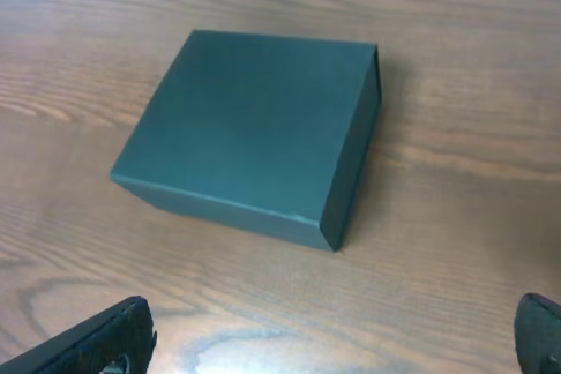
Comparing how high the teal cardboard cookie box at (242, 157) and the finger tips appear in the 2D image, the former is higher.
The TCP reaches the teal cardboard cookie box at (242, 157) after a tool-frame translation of 71 millimetres left, 35 millimetres down and 219 millimetres forward.
